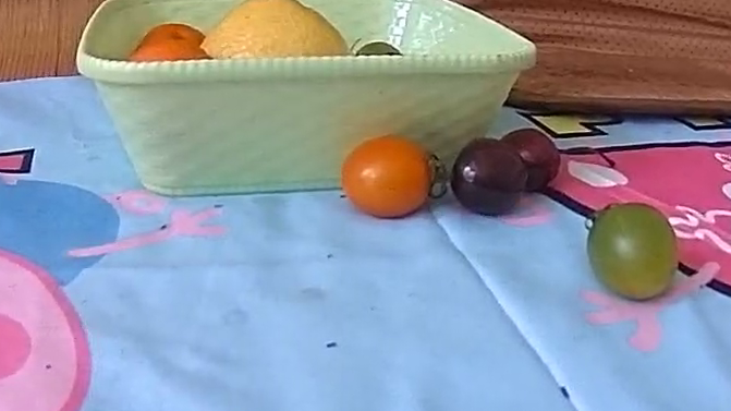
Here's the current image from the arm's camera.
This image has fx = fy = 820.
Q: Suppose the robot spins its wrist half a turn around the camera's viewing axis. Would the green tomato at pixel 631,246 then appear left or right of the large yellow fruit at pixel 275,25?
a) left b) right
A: a) left
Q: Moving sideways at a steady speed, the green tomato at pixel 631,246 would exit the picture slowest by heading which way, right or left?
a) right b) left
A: b) left
